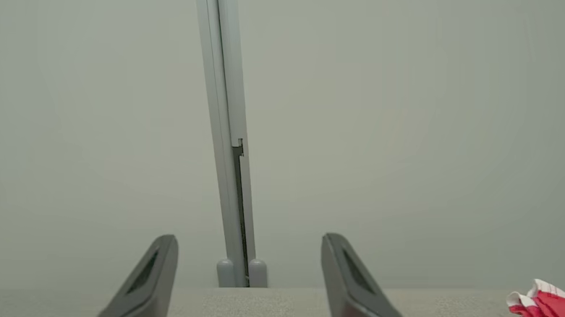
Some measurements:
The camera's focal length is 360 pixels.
The spot at pixel x=545, y=299 sits 312 millimeters from the camera.
The spot at pixel x=243, y=91 lies at roughly 672 millimeters from the camera.
The scene depth at the spot at pixel x=558, y=49 is 630 millimeters.
Measured point to point, the spot at pixel x=87, y=139 and the spot at pixel x=243, y=91 are 341 millimeters apart.
The depth of the spot at pixel x=132, y=3 is 639 millimeters.
The spot at pixel x=87, y=139 is at a depth of 701 millimeters.
The distance of the spot at pixel x=316, y=148 from the spot at pixel x=132, y=3 is about 431 millimeters.
